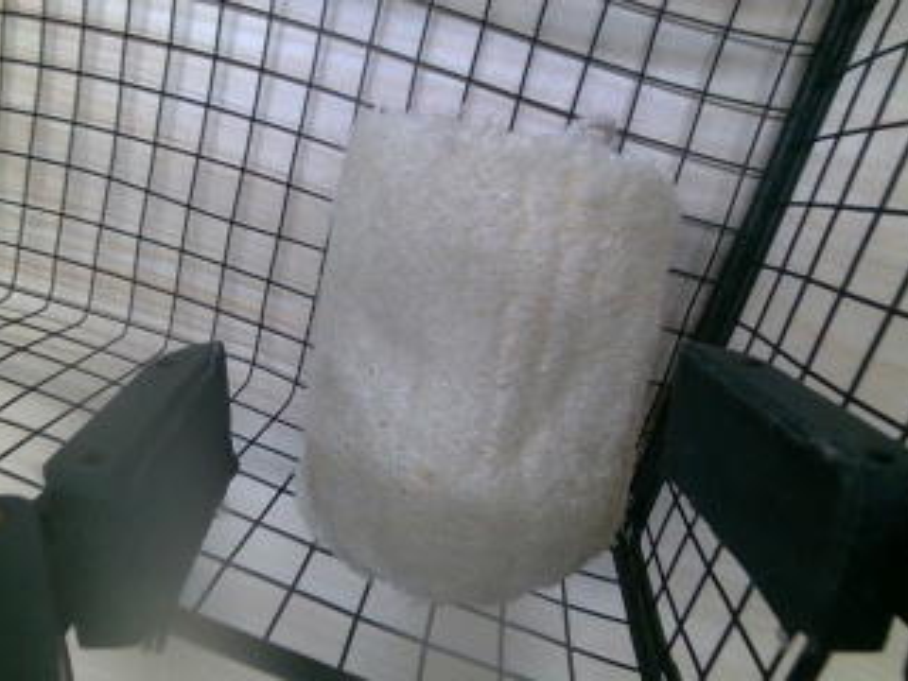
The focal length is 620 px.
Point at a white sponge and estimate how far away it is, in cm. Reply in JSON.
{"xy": [489, 353], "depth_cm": 9.3}
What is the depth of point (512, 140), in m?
0.089
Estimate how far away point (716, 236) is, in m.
0.140
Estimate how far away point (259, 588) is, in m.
0.192
